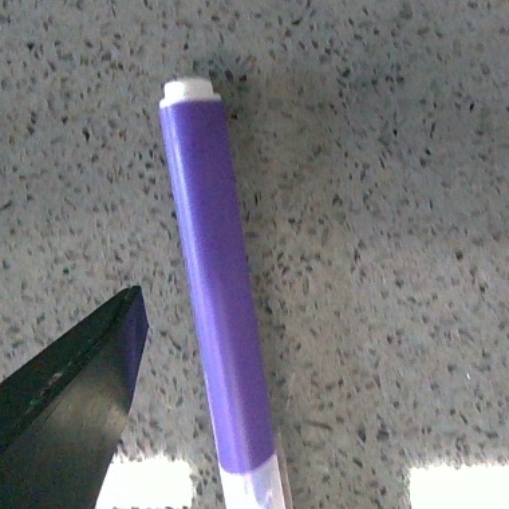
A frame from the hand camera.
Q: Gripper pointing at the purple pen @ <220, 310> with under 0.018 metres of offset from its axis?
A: no
